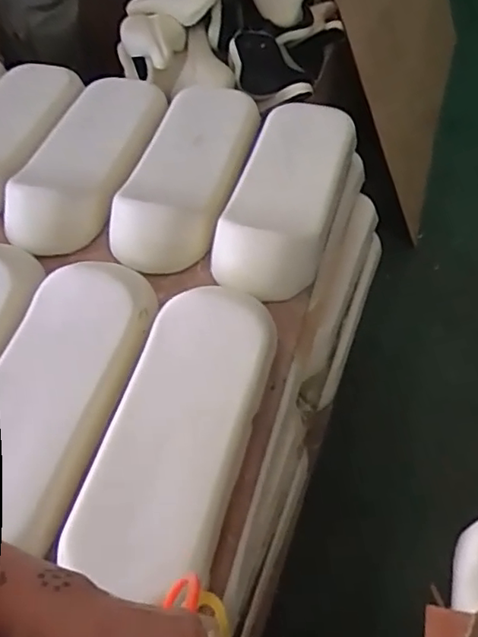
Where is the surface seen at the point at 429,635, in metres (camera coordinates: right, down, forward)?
(0.205, 0.339, 0.647)

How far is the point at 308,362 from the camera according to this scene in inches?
36.56

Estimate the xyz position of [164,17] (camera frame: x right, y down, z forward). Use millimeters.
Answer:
(-156, -631, 1220)

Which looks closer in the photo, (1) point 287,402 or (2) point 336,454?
(1) point 287,402

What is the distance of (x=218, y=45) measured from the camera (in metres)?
1.24

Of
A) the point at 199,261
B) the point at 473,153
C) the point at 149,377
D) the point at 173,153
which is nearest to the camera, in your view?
the point at 149,377

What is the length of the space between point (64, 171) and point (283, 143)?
1.217ft

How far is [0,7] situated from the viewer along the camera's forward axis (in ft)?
4.15

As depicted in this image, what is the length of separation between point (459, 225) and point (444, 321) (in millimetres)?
292

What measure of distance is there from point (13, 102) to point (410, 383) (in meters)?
1.10

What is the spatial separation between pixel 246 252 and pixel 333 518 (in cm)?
68.7

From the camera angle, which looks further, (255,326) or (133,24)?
(133,24)

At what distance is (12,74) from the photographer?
3.708ft

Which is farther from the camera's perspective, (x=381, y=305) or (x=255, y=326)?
(x=381, y=305)

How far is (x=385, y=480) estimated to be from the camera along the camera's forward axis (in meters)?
1.32

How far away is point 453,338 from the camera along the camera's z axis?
156.2 cm

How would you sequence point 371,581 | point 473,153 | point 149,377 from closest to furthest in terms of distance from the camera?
1. point 149,377
2. point 371,581
3. point 473,153

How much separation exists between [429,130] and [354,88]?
286 mm

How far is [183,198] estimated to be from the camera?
35.61 inches

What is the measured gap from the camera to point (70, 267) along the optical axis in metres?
0.81

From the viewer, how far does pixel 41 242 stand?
921 mm

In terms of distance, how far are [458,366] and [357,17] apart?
872 millimetres

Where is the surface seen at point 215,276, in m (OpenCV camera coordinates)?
(-0.036, -0.064, 0.898)
